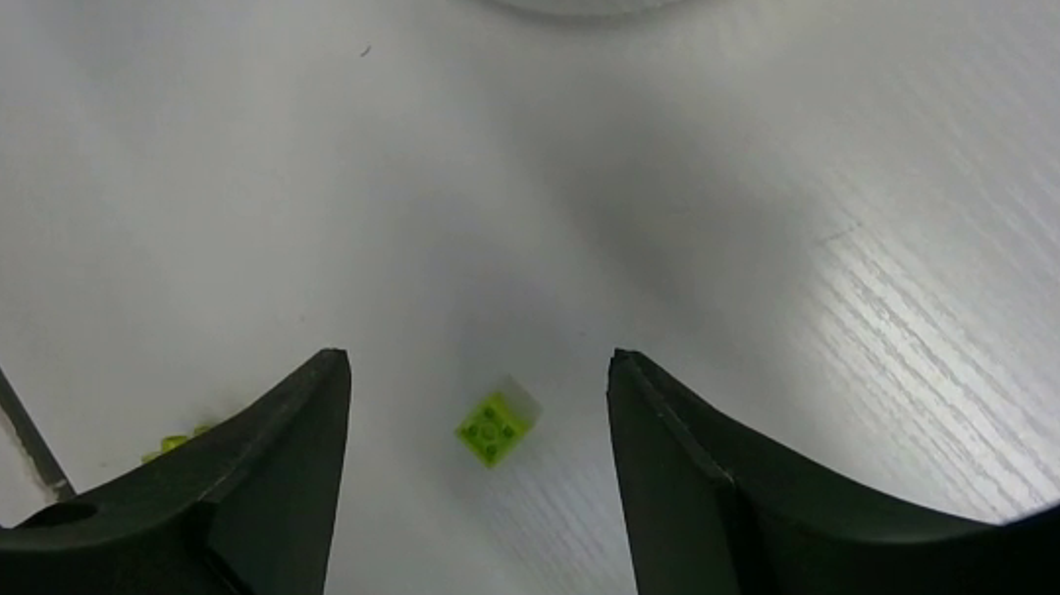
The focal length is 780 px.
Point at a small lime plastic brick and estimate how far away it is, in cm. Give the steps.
Pixel: (497, 425)
Opposite edges: (472, 450), (524, 397)
Span in the image = √((524 − 472)² + (450 − 397)²) = 74 px
Actual span ≈ 2.3 cm
Distance = focal length × actual span ÷ span in the image = 780 × 2.3 ÷ 74 = 24.2 cm
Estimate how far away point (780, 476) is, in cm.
8.6
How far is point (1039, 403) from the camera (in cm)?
19.5
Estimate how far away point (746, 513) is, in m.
0.074
